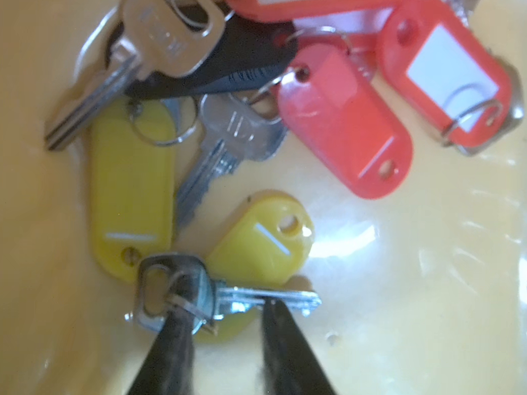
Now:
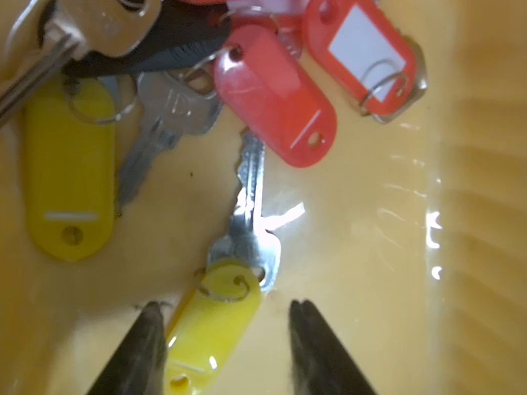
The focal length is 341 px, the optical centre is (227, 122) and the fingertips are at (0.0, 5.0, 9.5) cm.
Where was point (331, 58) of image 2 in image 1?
[409, 82]
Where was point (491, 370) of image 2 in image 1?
out of view
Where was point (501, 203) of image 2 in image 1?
out of view
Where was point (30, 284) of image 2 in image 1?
[88, 302]
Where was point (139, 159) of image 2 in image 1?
[197, 182]
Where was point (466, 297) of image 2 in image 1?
out of view
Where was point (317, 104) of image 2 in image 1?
[391, 130]
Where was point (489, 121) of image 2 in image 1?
out of view
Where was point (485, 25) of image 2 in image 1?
out of view
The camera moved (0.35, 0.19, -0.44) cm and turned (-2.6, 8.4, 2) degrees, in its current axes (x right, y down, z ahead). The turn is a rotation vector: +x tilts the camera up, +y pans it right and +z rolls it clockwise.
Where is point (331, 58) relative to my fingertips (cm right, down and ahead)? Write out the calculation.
Same point in image 1: (409, 82)
Lens distortion: small
With the camera's turn undone = (409, 82) rotated by (2.6, -8.4, -2) degrees = (348, 64)
Parallax in x = 348 − 331 = 17 px
Pixels from centre = 348 − 227 = 121 px
Depth = (focal length × move right − pixels from centre × move ahead) / parallax = (341 × 0.35 − 121 × (-0.44)) / 17 = (119.35 − (-53.24)) / 17 = 172.59 / 17 = 10.2 cm
Right of the camera = (x − centre x) × depth / focal length = (331 − 227) × 10.2 / 341 = 3.1 cm
Down from the camera = (y − centre y) × depth / focal length = (58 − 122) × 10.2 / 341 = -1.9 cm
From the fingertips = (right, down, depth) − fingertips = (3.1, -1.9, 10.2) − (0.0, 5.0, 9.5) = (3.1, -6.9, 0.7) cm
Is that point where the fingertips would close? no
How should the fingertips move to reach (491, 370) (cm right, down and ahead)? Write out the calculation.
Same point in image 1: out of view, so can't triangulate
Estimated depth ≈ 11.9 cm
Right of the camera ≈ 9.3 cm
Down from the camera ≈ 8.1 cm
From the fingertips = (right, down, depth) − fingertips = (9.3, 8.1, 11.9) − (0.0, 5.0, 9.5) = (9.3, 3.1, 2.4) cm
Is that point where the fingertips would close? no
